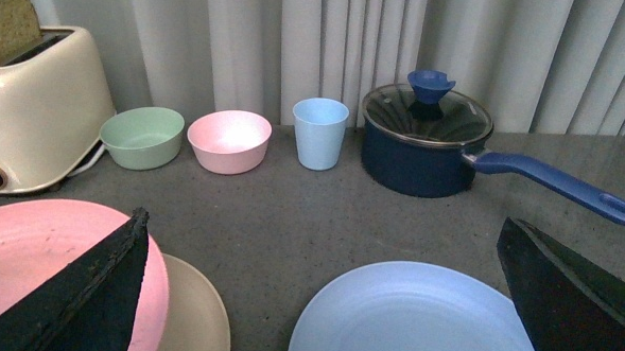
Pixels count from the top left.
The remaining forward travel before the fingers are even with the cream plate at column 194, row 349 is 13.3 cm.
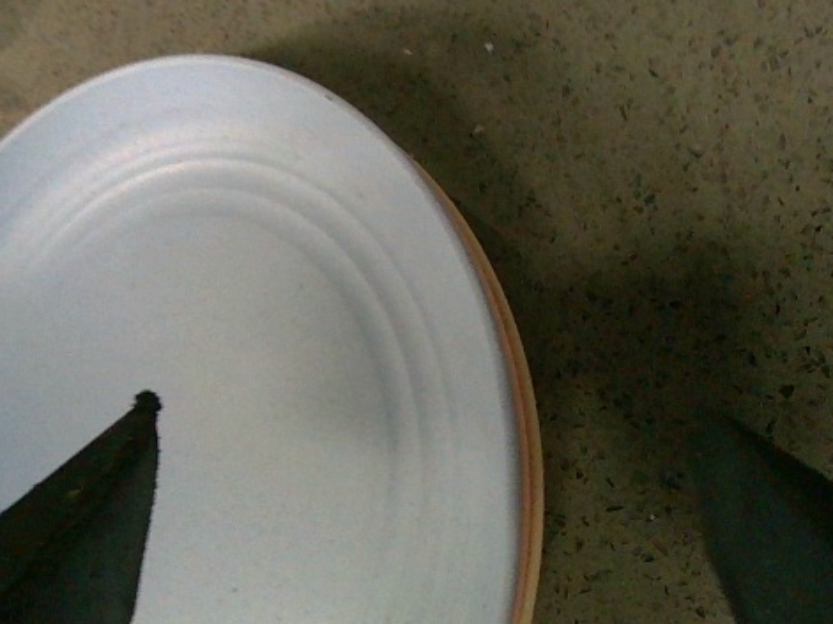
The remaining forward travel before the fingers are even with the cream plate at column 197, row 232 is 11.1 cm.
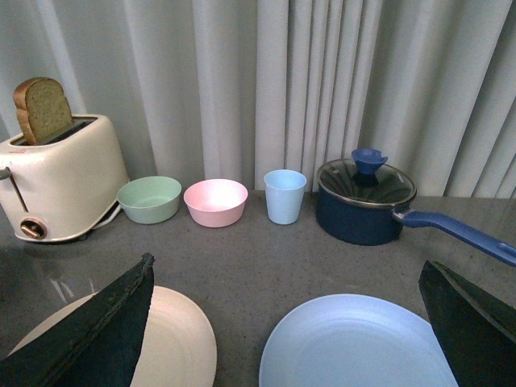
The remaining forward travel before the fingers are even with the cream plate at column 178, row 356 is 14.0 cm.
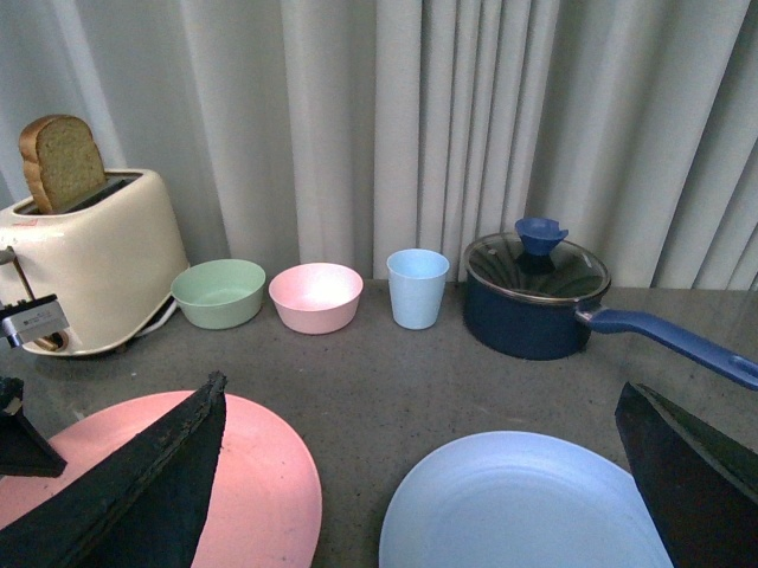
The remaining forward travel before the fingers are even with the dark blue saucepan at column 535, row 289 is 36.5 cm.
